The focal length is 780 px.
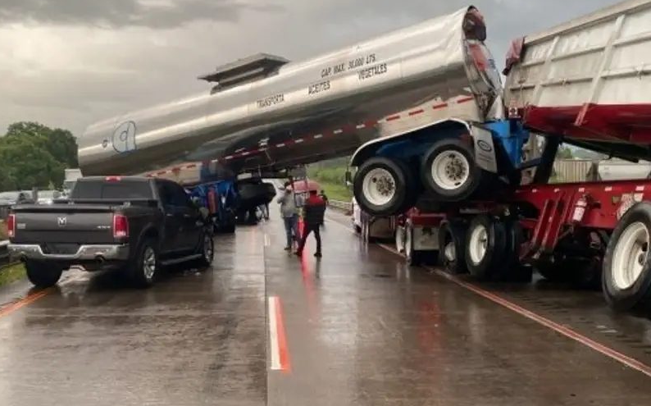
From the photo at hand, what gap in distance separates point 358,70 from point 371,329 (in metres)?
6.82

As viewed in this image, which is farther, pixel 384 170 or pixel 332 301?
pixel 384 170

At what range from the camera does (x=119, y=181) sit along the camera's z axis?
13.5 m

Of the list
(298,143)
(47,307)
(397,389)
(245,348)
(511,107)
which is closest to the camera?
(397,389)

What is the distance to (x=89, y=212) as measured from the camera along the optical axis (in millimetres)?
11363

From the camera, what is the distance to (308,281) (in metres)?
12.9

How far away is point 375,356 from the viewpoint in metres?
7.36

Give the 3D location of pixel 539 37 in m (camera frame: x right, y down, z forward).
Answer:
(3.16, -2.44, 11.59)

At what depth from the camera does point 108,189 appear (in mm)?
13435

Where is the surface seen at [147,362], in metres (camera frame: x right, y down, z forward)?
(-1.62, 1.45, 7.10)

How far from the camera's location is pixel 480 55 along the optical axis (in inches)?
513

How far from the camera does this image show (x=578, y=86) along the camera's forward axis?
10.4 meters

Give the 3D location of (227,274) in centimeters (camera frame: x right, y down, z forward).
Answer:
(-177, 129, 1412)

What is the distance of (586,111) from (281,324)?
4809 millimetres

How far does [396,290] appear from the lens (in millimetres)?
11901

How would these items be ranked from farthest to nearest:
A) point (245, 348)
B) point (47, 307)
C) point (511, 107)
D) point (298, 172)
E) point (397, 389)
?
point (298, 172) > point (511, 107) > point (47, 307) > point (245, 348) > point (397, 389)

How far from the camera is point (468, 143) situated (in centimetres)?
1240

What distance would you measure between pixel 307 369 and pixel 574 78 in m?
5.95

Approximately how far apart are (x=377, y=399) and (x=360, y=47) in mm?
9583

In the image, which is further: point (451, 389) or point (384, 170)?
point (384, 170)

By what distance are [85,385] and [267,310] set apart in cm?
391

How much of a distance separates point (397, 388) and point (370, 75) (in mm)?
8753

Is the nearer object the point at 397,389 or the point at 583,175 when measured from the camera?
the point at 397,389
